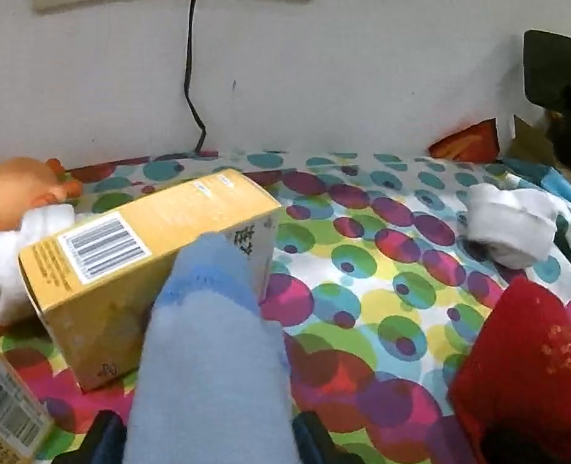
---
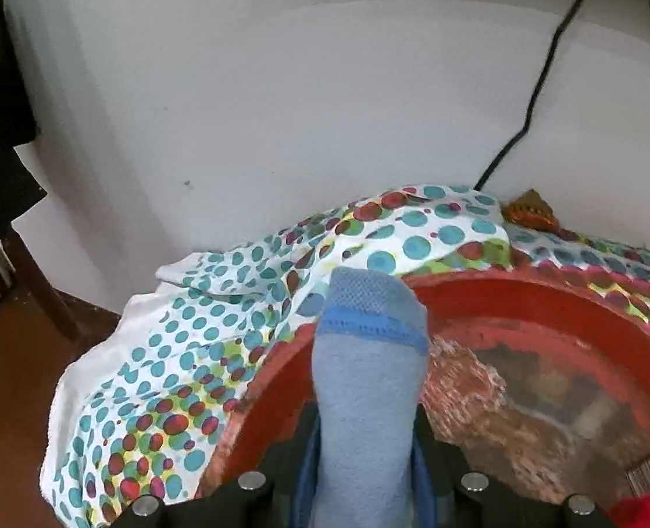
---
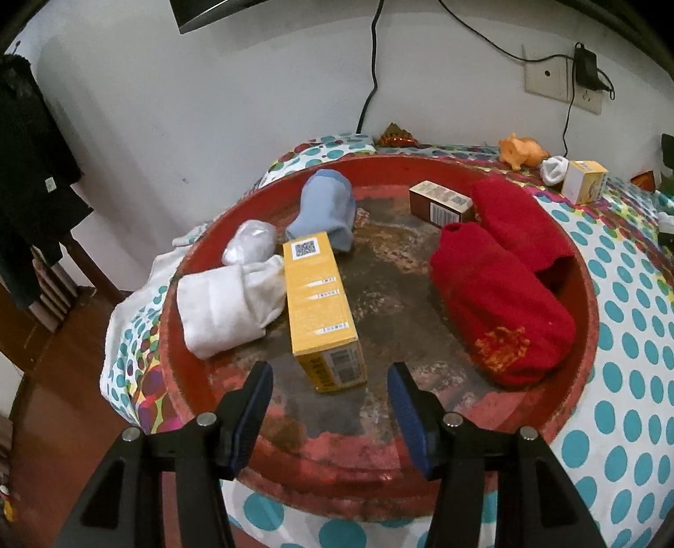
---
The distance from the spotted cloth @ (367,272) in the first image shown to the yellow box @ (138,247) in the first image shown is 12.1 cm.
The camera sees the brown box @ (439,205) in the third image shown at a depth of 22.3 cm.
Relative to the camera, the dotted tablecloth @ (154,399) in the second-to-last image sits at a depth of 36.1 cm.
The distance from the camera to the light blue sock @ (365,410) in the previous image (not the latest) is 8.4 cm.
